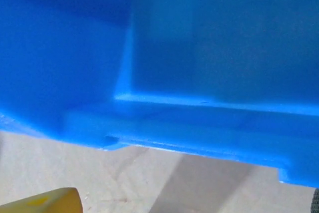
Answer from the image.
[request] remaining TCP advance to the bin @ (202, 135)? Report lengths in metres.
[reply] 0.009 metres from the fingertips.
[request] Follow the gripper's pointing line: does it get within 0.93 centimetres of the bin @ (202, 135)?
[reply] nope
